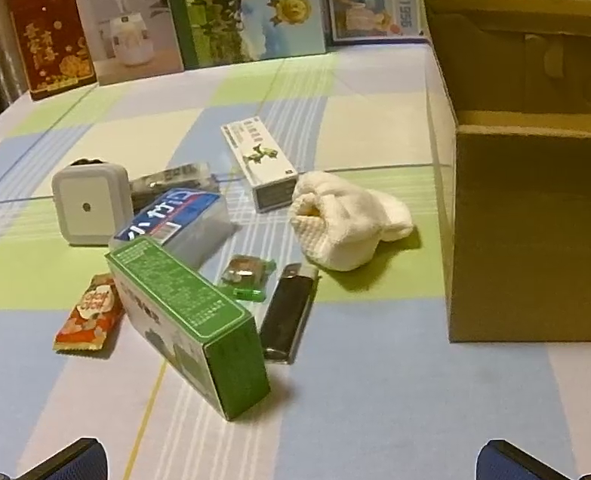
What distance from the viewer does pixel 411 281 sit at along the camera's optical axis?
360 mm

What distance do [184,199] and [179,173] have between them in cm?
6.5

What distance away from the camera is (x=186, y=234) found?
39.3 centimetres

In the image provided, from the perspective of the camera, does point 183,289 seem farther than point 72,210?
No

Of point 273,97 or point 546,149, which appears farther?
point 273,97

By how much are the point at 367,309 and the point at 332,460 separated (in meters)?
0.111

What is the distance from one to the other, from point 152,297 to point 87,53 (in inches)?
24.70

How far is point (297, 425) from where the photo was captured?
27.6cm

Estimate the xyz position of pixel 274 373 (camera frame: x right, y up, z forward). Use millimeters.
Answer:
(-12, -73, 307)

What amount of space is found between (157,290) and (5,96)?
1.725 meters

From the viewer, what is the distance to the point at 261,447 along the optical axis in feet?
0.873

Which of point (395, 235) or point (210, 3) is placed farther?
point (210, 3)

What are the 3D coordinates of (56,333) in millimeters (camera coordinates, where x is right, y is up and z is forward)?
(-156, -58, 343)

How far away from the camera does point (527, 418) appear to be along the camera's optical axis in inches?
10.17

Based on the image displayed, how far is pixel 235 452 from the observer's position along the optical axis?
266 mm

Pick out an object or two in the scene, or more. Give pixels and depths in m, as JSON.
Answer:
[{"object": "checked-cloth table", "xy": [369, 390], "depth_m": 0.289}]

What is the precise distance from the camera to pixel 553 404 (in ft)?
0.862

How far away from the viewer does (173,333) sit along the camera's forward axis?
0.913ft
